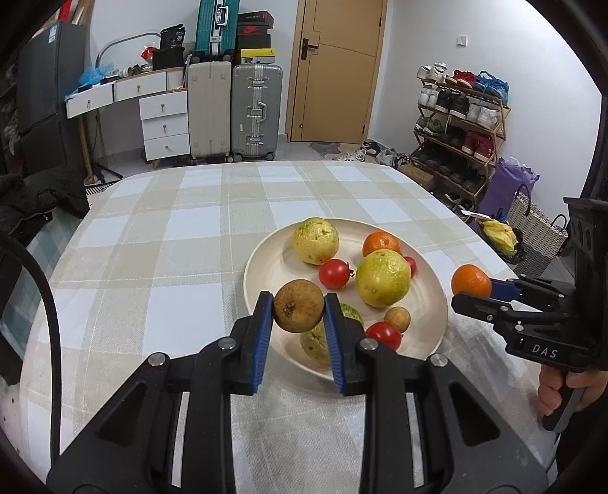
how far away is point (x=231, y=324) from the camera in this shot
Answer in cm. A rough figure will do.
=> 21 cm.
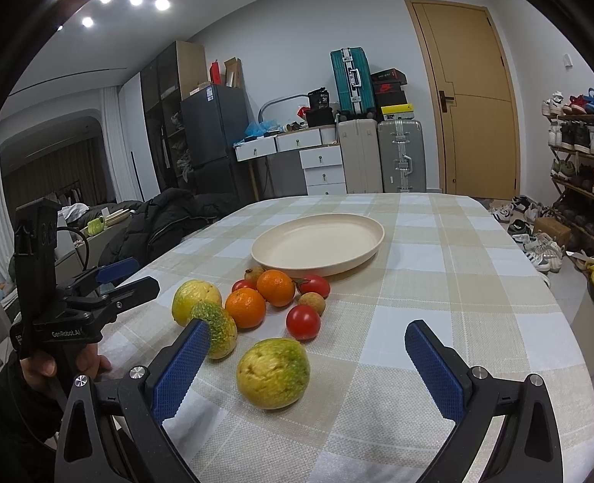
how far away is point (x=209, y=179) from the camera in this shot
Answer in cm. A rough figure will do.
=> 258 cm.
